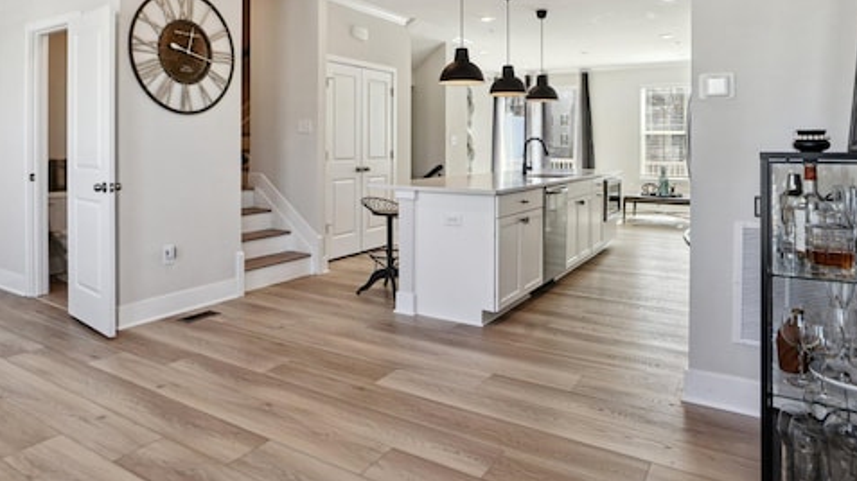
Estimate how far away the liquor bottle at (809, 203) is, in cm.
177.5
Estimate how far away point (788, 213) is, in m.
1.805
